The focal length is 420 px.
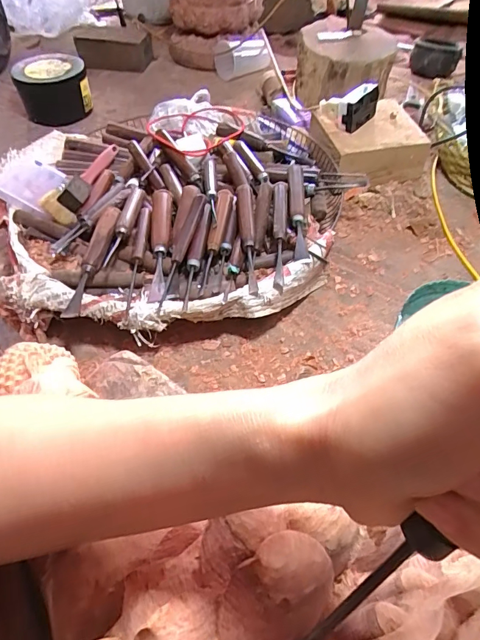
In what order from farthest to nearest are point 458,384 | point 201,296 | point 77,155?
point 77,155 → point 201,296 → point 458,384

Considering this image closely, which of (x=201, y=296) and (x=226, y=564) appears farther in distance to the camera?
(x=201, y=296)

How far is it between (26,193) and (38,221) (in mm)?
69

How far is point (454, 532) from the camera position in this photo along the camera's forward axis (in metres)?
0.111

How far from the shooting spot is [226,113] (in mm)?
775

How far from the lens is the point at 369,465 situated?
103mm

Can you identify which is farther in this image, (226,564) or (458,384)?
(226,564)

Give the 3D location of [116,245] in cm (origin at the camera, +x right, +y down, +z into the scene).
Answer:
(-15.2, -9.1, 51.8)

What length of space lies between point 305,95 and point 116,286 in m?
0.634

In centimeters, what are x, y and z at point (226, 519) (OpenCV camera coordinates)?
(-0.6, 8.4, 17.8)

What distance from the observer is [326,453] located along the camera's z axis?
11.2 cm

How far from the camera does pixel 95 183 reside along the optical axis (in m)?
0.635

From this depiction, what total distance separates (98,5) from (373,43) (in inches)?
42.05

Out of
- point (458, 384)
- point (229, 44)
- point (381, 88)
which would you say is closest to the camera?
point (458, 384)

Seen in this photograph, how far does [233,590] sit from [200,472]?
0.060 m

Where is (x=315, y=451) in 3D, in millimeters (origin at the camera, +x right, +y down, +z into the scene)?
(21, 36, 115)

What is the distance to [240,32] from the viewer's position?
1061mm

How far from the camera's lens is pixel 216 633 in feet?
0.513

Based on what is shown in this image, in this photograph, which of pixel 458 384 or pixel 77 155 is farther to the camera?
pixel 77 155

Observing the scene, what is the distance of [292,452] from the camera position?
119 mm

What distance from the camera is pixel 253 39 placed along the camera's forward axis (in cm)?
100.5

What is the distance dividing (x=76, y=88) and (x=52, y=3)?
0.685m

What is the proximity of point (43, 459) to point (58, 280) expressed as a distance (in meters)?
0.411
